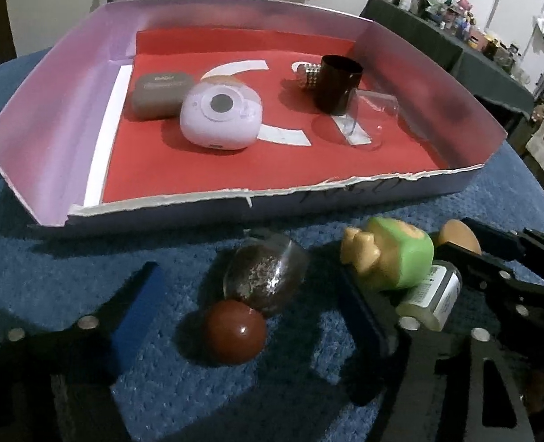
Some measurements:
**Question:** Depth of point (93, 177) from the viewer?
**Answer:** about 13.8 cm

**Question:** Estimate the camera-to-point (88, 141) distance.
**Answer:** about 15.2 cm

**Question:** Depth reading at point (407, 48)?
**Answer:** about 22.7 cm

